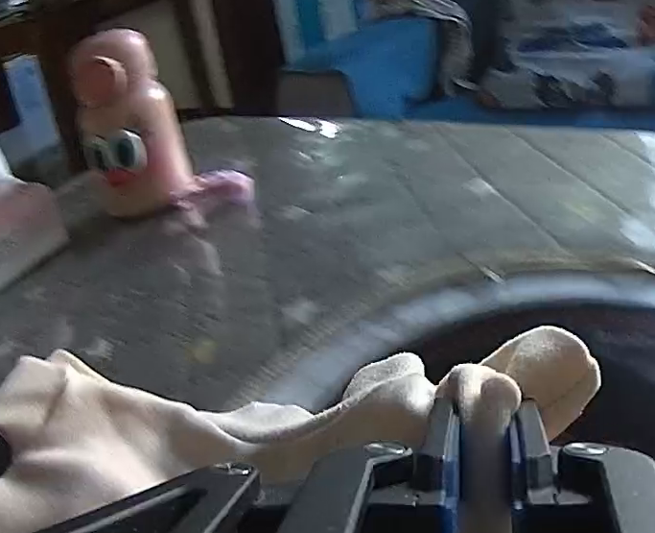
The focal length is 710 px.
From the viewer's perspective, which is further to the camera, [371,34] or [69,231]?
[371,34]

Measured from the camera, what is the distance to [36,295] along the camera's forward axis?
0.510m

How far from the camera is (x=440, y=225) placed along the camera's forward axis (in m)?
0.462

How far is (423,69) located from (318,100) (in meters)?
0.308

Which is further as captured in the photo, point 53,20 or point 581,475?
point 53,20

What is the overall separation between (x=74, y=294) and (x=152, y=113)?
6.47 inches

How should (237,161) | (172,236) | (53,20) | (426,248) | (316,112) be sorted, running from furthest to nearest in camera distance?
1. (53,20)
2. (316,112)
3. (237,161)
4. (172,236)
5. (426,248)

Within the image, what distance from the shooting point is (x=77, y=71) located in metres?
0.548

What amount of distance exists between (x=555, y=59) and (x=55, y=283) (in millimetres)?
1337

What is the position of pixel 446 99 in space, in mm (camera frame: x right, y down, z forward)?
(283, -408, 1688)

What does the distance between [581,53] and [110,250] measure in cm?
129.5

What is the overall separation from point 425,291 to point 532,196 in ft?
0.407

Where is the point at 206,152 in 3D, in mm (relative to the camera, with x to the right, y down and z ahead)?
(-123, -112, 703)

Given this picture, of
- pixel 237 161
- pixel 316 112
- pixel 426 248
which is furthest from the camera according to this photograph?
pixel 316 112

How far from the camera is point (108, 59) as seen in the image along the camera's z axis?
534 millimetres

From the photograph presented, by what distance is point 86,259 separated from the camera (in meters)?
0.543

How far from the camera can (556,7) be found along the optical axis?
1622 mm

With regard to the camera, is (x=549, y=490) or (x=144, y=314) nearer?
(x=549, y=490)

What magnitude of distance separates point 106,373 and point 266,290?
111mm

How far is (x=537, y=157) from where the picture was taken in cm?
52.1

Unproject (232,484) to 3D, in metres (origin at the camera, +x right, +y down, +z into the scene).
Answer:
(-0.013, 0.027, 0.086)

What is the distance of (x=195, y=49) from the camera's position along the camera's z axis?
9.211 ft

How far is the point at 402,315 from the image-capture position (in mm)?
384
